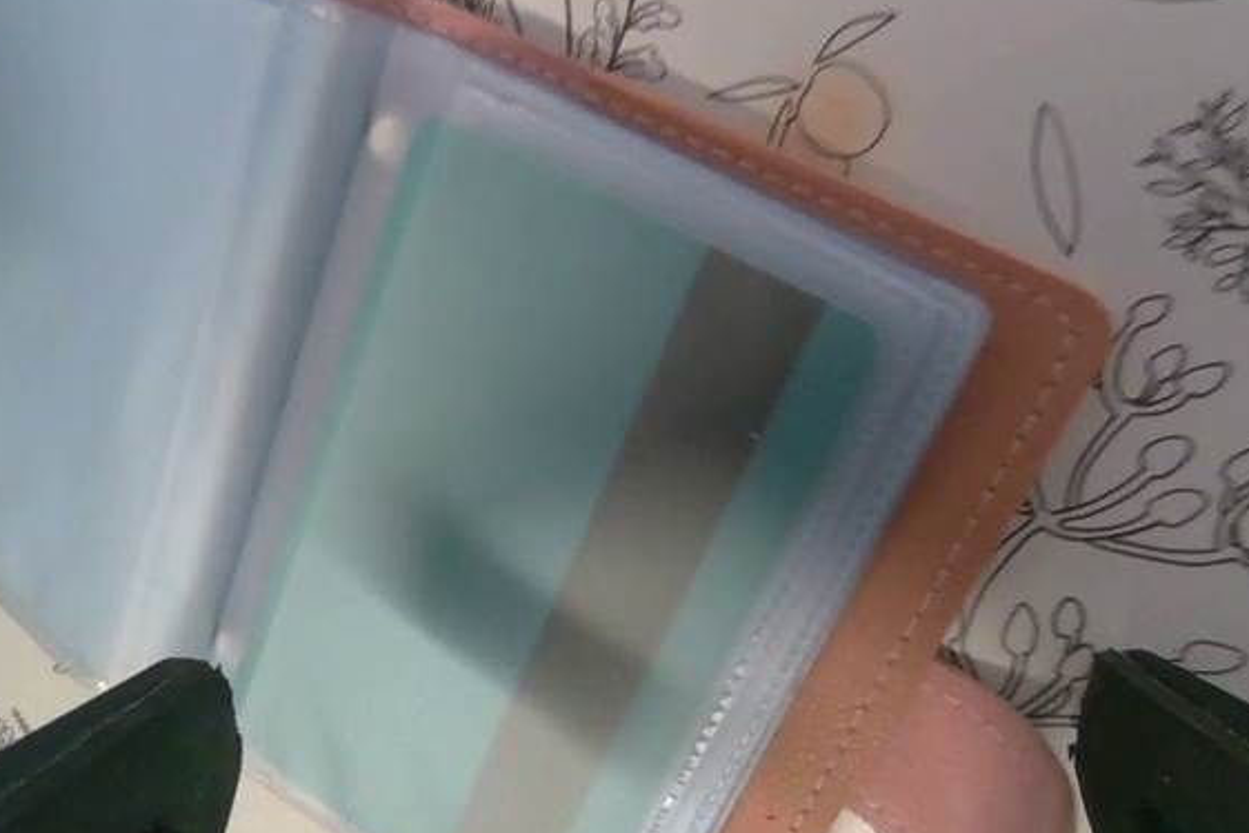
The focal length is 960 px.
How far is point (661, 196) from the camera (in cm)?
9.6
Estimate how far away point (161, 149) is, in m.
0.11
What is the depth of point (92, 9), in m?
0.11
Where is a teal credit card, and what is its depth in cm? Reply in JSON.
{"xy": [598, 392], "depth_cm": 9.9}
